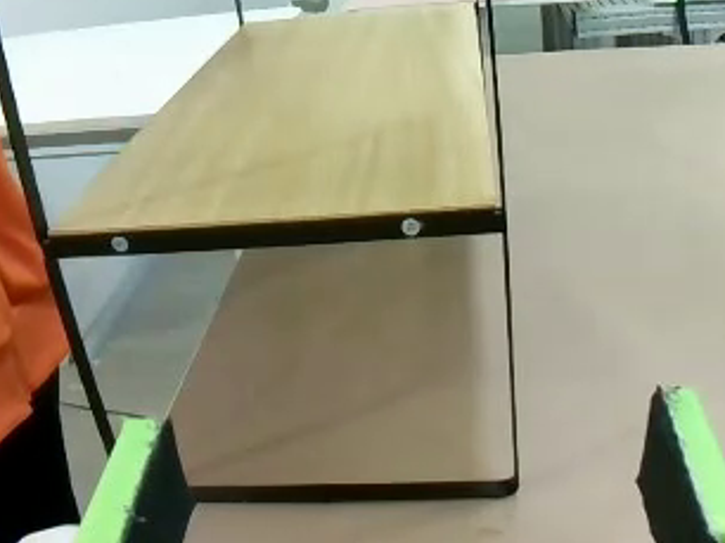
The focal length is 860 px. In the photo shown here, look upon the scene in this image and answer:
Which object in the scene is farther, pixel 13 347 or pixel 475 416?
pixel 13 347

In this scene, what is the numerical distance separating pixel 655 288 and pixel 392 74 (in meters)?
0.235

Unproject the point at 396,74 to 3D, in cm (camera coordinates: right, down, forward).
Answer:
(2.2, -12.1, 51.9)

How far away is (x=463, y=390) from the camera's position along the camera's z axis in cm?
50.4

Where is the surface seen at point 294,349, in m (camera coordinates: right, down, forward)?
(-0.044, 0.052, 0.562)

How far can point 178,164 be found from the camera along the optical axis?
422 mm

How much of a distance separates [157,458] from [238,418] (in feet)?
1.237

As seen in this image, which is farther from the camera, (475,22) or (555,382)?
(475,22)

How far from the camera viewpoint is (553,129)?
2.784ft

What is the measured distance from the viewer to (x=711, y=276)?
57.6cm

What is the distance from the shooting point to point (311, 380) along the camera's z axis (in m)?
0.530

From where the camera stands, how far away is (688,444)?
4.68 inches

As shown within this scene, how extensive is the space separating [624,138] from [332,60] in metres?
0.371

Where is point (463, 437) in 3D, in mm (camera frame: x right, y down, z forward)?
(55, 92, 465)

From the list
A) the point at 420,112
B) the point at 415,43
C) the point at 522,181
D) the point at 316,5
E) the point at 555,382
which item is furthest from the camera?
the point at 316,5

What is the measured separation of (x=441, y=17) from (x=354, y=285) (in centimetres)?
21.7

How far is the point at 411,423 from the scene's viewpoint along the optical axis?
48.2 cm

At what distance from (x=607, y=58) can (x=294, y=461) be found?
76.6 cm

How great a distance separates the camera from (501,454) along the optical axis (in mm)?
450

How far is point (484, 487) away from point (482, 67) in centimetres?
25.3

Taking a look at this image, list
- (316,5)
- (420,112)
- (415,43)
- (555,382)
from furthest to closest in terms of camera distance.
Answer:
1. (316,5)
2. (415,43)
3. (555,382)
4. (420,112)

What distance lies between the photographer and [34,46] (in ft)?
5.014

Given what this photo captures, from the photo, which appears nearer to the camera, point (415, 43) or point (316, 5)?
point (415, 43)
